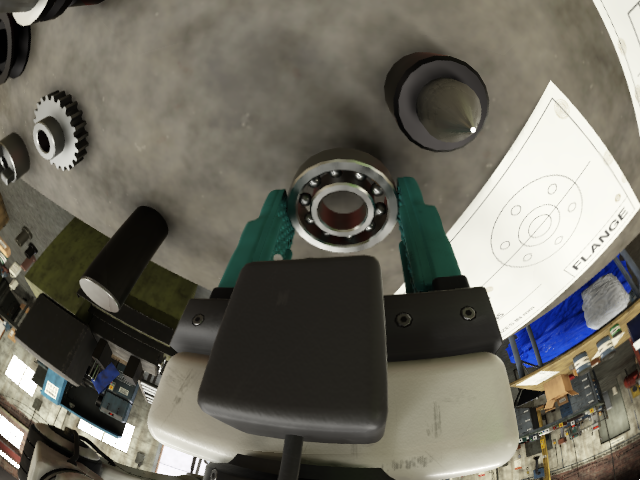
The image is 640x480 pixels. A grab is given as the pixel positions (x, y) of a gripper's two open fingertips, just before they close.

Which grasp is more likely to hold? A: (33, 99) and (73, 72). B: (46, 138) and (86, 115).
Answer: B

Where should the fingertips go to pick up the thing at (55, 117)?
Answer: [[47, 86], [79, 171]]

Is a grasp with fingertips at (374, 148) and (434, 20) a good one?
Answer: No

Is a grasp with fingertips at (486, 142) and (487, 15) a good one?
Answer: No

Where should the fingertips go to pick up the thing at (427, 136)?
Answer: [[414, 148], [476, 65]]

